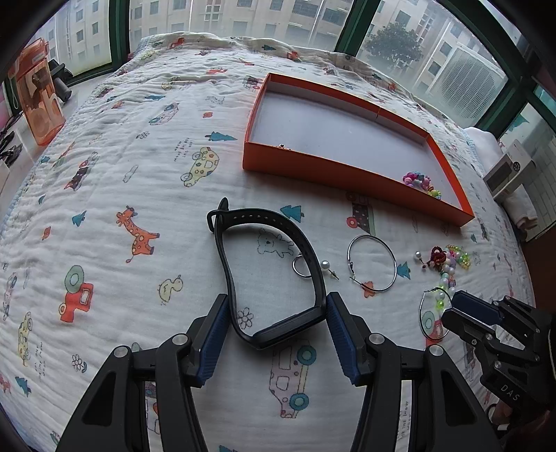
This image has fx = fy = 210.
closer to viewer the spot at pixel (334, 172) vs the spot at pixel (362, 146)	spot at pixel (334, 172)
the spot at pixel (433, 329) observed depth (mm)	144
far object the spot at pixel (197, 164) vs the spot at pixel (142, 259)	spot at pixel (197, 164)
